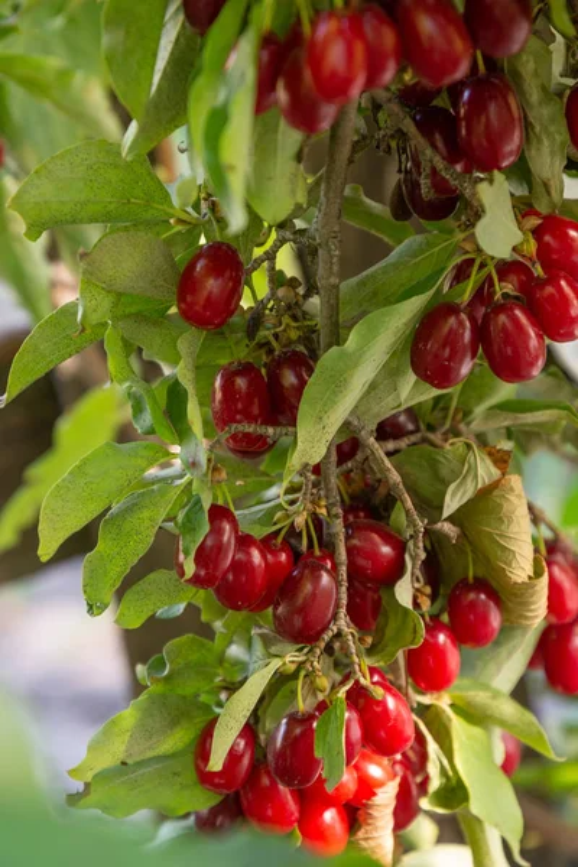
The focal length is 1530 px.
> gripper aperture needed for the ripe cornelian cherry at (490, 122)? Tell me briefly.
0.013m
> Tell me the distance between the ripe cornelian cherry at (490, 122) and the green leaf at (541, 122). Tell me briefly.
roughly 0.022m
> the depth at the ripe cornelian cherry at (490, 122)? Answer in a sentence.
The camera is 0.300m from the ripe cornelian cherry at (490, 122).
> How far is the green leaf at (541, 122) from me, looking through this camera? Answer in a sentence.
I'd say 0.318m.
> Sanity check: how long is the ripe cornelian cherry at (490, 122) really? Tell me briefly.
Roughly 0.018m at its longest.
